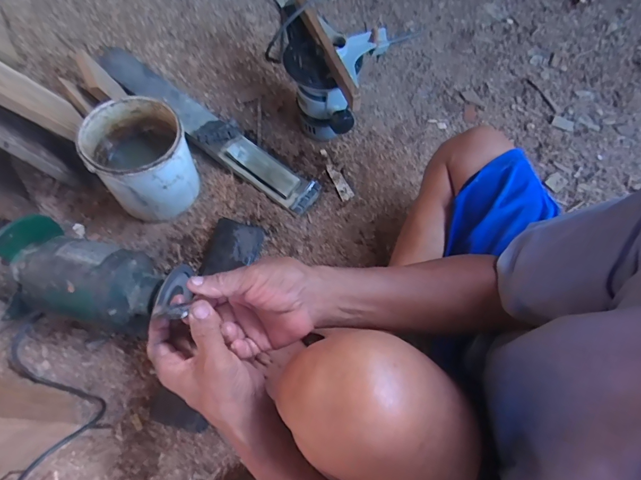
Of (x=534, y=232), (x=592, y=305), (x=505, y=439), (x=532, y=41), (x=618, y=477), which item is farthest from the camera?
(x=532, y=41)

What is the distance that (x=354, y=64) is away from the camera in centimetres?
74.3

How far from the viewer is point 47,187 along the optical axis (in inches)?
31.80

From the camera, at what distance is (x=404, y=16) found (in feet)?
3.51

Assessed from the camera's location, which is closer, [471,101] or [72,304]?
[72,304]

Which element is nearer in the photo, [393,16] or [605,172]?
[605,172]

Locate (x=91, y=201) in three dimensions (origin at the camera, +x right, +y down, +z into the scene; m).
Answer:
(-0.490, -0.083, 0.800)

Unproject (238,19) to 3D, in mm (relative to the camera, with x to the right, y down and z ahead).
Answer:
(-234, -630, 1074)

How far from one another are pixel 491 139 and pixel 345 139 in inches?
14.06

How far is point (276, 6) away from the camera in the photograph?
43.54 inches

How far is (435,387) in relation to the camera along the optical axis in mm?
293

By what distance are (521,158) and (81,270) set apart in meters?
0.69

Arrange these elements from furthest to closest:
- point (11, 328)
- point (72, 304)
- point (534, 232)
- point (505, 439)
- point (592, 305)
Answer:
point (11, 328), point (72, 304), point (534, 232), point (505, 439), point (592, 305)

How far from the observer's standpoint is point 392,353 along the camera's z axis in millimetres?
287

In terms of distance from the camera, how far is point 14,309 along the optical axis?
60.0 cm

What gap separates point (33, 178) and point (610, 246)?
1.00 metres

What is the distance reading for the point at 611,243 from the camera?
0.28 metres

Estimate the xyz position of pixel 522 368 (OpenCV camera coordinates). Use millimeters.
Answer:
(179, 114, 338)

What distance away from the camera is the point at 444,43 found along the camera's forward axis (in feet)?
3.34

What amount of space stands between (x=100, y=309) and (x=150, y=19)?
872 mm

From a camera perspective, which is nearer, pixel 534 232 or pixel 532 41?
pixel 534 232

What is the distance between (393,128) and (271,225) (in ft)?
1.27

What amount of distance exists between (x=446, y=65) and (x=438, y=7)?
0.694ft
